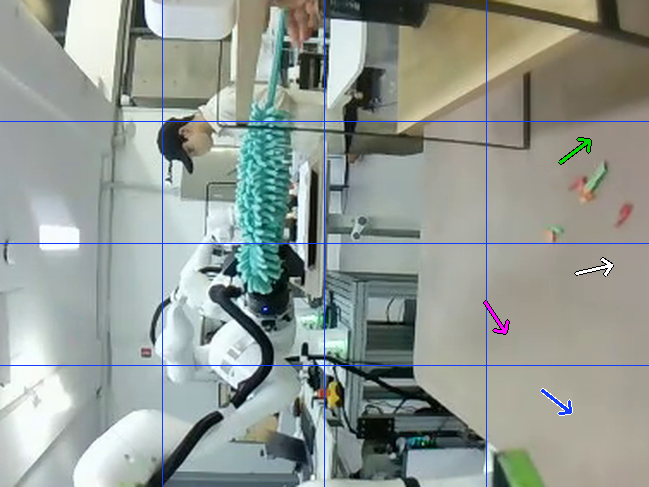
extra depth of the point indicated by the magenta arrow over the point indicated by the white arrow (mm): 310
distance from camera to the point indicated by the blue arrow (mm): 672
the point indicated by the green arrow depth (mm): 700
